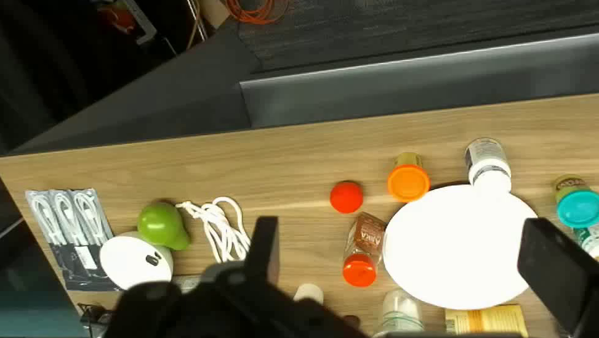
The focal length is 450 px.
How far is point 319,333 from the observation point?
0.09m

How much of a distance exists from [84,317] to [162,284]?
93.2cm

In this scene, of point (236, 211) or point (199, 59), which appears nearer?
point (236, 211)

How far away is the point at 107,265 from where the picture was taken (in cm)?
80.2

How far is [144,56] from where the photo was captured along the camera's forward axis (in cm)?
132.0

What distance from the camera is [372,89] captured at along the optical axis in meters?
1.43

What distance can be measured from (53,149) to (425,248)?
2.039 feet

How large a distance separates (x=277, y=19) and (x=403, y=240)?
4.004 feet

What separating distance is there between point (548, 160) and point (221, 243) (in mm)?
491

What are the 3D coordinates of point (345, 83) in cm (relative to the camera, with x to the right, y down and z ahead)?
(14.9, -27.4, 144.5)

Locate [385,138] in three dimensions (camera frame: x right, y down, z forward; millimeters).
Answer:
(114, -40, 595)

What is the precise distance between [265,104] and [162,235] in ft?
2.96

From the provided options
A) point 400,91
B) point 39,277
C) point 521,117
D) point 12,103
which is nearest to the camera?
point 521,117

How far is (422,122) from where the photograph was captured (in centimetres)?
57.3

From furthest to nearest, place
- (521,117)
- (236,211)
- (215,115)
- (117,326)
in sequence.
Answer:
1. (215,115)
2. (236,211)
3. (521,117)
4. (117,326)

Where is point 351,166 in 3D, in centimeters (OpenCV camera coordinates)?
(7.3, -0.3, 62.6)

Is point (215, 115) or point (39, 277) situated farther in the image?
point (39, 277)

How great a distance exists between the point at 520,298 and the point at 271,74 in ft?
3.62

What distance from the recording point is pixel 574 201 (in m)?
0.52

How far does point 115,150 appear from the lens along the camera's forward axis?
2.339ft

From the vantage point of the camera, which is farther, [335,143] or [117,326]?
[335,143]

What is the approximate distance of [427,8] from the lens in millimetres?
1514

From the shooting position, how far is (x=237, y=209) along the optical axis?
0.71 meters
